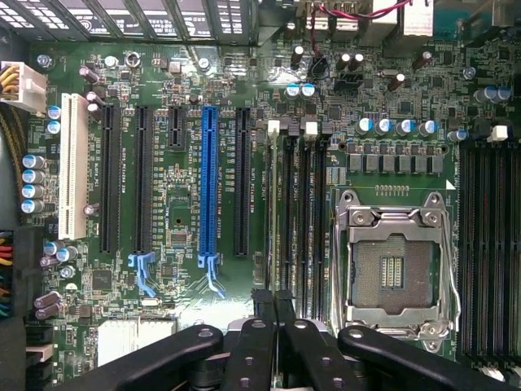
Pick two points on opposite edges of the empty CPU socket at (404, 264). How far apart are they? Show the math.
True size: about 7.3 cm
Endpoints: (337, 262), (451, 267)
Apparent size = sqrt((451 - 337)^2 + (267 - 262)^2) = 114 px
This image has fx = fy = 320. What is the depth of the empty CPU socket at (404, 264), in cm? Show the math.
Distance from the camera = focal length * true size / apparent size = 320 * 7.3 / 114 = 20.5 cm
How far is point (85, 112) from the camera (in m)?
0.195
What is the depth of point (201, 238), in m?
0.194
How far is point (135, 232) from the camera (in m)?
0.197
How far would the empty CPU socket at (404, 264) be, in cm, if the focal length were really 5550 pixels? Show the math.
Distance from the camera = focal length * true size / apparent size = 5550 * 7.3 / 114 = 355.4 cm
